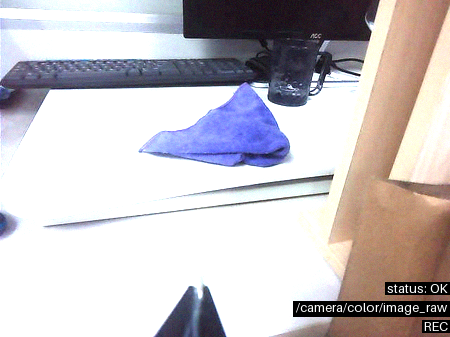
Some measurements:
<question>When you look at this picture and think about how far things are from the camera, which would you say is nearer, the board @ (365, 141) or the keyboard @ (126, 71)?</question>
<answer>the board</answer>
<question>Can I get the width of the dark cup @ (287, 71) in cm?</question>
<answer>7.1 centimeters</answer>
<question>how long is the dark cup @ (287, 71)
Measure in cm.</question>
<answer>10.3 centimeters</answer>
